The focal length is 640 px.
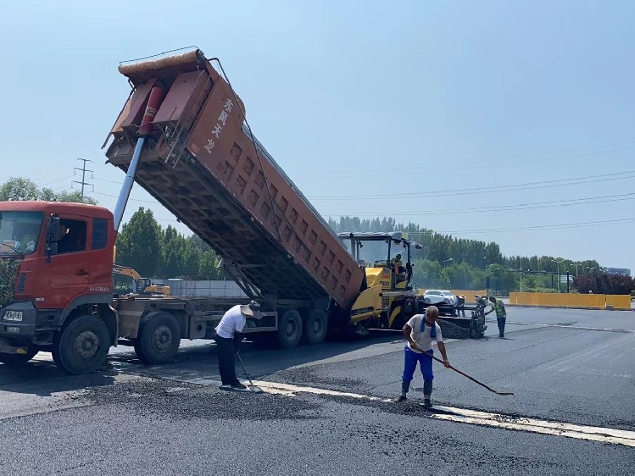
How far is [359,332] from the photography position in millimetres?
16375

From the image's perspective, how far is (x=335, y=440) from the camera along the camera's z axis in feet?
20.7

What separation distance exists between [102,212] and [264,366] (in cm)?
385

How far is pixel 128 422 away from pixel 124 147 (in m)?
5.63

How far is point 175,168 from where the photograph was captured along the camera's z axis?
10734 mm

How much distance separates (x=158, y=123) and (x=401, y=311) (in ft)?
31.7

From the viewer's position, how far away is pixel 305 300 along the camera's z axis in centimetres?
1496

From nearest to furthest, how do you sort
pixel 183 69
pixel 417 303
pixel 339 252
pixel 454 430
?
pixel 454 430 → pixel 183 69 → pixel 339 252 → pixel 417 303

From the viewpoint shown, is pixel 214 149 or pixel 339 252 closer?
pixel 214 149

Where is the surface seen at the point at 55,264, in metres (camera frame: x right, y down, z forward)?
(-3.88, 0.40, 9.61)

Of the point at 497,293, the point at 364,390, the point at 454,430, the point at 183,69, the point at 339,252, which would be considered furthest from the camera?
the point at 497,293

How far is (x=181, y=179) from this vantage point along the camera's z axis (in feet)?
36.7

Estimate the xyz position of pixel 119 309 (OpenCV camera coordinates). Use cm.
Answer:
(-341, 123, 1108)

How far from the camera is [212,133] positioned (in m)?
10.9

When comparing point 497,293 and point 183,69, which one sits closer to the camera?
point 183,69

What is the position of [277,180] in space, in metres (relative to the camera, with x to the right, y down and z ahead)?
(-0.78, -1.12, 12.53)

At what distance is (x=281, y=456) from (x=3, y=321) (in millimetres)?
5537

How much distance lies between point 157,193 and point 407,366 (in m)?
6.08

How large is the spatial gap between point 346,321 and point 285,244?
3730 millimetres

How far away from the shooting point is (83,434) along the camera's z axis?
633 cm

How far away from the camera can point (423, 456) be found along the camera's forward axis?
19.1 ft

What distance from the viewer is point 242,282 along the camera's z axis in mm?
14703

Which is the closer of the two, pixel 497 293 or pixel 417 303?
pixel 417 303
